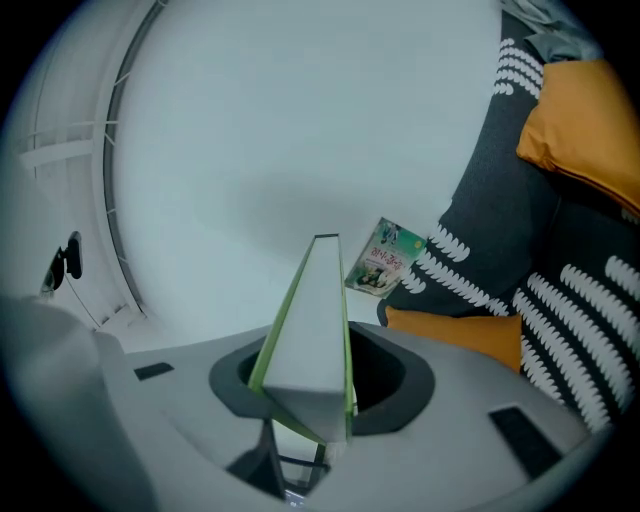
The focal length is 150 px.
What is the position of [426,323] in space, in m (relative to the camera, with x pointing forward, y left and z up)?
(0.302, -0.254, -0.172)

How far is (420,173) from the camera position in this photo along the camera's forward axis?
0.301m

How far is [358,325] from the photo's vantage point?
0.094 metres

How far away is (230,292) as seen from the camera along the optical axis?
1.968ft

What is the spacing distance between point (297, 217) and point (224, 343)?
1.223 feet

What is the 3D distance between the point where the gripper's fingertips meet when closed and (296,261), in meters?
0.367

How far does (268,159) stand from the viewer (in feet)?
1.177

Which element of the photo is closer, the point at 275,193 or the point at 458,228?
the point at 458,228

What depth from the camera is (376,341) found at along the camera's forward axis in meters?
0.073

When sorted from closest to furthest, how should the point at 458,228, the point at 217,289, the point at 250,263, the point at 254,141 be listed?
1. the point at 458,228
2. the point at 254,141
3. the point at 250,263
4. the point at 217,289

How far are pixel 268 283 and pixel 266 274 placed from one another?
3.9 centimetres

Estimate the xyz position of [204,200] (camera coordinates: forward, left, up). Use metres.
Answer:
(0.447, 0.422, 0.187)

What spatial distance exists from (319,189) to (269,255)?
0.262 meters

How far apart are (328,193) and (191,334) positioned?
159.5 centimetres

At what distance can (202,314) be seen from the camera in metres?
0.758

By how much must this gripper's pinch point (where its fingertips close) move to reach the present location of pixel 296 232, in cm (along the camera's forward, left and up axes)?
(32.1, 6.6, 11.1)

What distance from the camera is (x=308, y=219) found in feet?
1.330

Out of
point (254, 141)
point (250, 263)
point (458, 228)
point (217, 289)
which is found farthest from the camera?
point (217, 289)

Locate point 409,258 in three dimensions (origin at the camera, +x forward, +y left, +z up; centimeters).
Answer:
(36.9, -23.4, -1.6)

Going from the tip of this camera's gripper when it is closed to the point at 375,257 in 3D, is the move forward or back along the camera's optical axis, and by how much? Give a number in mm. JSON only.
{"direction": "forward", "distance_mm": 265}

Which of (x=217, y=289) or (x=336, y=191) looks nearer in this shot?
(x=336, y=191)

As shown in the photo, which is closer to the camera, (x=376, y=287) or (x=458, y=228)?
(x=458, y=228)

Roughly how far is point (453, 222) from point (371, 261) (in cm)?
22.6

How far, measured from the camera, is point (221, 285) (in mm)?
596

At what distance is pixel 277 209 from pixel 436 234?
42.8cm

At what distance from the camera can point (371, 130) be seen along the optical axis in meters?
0.287

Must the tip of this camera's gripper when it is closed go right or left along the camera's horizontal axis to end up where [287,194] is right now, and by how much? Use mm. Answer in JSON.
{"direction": "left", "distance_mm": 86}
